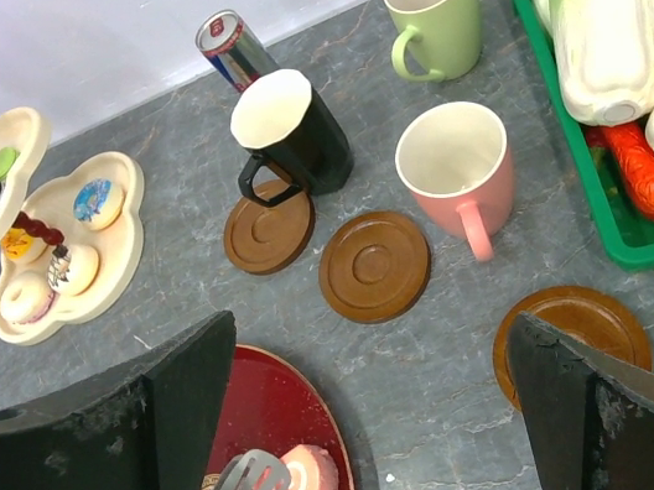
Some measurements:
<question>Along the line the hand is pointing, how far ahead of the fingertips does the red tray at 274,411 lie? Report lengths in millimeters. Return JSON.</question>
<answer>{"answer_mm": 98}</answer>
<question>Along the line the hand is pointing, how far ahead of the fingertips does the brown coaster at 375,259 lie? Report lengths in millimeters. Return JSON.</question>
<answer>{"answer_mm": 213}</answer>
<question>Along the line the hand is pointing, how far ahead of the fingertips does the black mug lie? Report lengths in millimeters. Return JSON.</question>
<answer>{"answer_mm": 281}</answer>
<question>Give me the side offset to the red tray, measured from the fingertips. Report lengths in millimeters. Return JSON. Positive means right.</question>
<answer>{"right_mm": -89}</answer>
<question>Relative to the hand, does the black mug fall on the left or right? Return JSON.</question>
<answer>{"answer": "left"}</answer>
